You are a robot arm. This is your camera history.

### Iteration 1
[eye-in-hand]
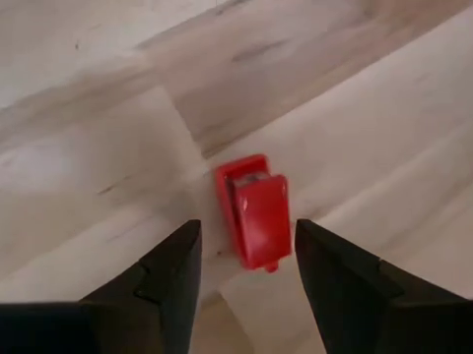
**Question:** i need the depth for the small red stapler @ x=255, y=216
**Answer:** about 10.4 cm

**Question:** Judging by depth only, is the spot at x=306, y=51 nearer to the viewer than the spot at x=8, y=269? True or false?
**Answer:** false

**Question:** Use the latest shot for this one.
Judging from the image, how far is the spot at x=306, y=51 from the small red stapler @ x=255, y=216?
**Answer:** about 6.7 cm

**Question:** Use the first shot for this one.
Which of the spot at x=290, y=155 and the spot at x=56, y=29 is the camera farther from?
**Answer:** the spot at x=290, y=155


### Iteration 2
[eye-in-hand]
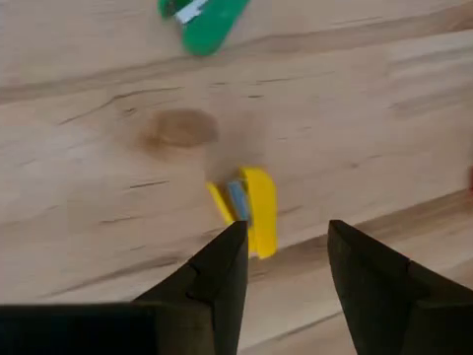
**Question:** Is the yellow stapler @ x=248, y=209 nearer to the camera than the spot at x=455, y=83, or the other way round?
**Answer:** the yellow stapler @ x=248, y=209

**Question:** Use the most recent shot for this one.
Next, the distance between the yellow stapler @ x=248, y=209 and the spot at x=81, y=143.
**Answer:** about 7.5 cm


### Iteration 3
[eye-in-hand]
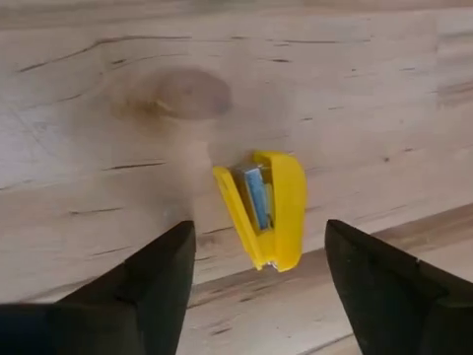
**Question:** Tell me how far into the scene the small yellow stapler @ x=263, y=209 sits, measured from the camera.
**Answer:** about 10.5 cm

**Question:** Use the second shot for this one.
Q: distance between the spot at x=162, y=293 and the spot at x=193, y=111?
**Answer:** about 9.7 cm

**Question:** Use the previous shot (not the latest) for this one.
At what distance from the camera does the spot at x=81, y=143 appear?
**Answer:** about 13.7 cm

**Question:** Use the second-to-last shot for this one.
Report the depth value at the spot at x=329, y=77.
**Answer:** about 15.6 cm

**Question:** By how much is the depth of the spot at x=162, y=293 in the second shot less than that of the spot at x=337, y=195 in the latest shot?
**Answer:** 7.0 cm

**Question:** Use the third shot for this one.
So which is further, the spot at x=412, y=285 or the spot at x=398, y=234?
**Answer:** the spot at x=398, y=234

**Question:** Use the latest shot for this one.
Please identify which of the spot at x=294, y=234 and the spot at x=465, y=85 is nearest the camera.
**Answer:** the spot at x=294, y=234

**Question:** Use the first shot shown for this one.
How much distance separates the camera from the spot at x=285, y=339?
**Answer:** about 13.6 cm

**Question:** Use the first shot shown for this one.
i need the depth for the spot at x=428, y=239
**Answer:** about 15.6 cm

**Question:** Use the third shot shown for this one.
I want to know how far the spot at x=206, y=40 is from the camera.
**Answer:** about 10.6 cm

